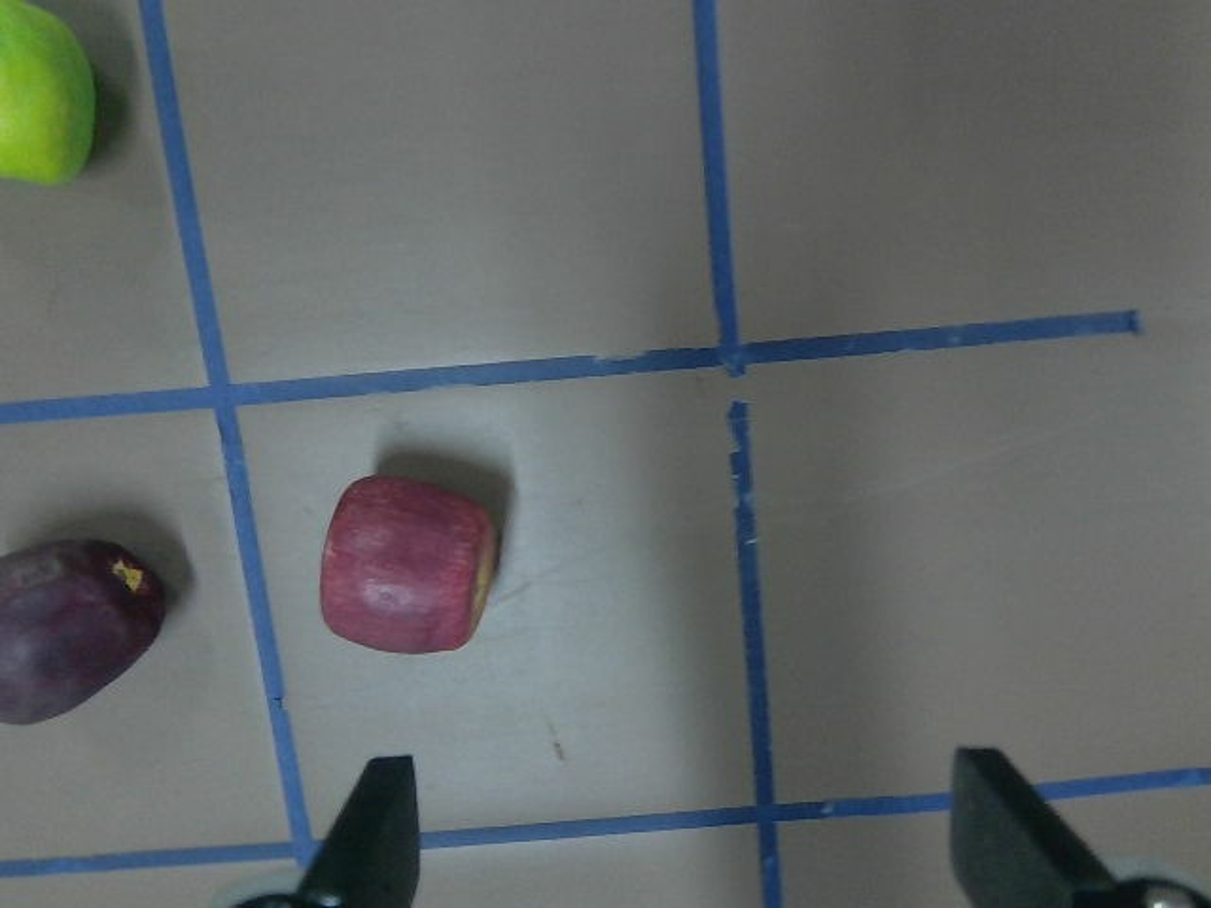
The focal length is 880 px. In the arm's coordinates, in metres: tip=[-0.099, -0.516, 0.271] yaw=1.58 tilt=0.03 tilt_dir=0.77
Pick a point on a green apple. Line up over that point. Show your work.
Green apple: at (48, 95)
Going straight down, the gripper lands at: (629, 504)
Offset right in the picture ≈ -0.223 m
Offset up in the picture ≈ 0.176 m
Picture right, in the arm's axes = (cos(yaw), sin(yaw)) = (cos(1.58), sin(1.58)) = (-0.009, 1.000)
Picture up, in the arm's axes = (-sin(yaw), cos(yaw)) = (-1.000, -0.009)
Move = offset right · picture right + offset up · picture up = -0.223 · (-0.009, 1.000) + 0.176 · (-1.000, -0.009) = (-0.174, -0.225) m
Target = tip + move = (-0.099, -0.516) + (-0.174, -0.225) = (-0.273, -0.741) m
Distance to move = √((-0.174)² + (-0.225)²) = 0.284 m
Already lined up (within 0.02 m)? 0.284 ≥ 0.02, so no
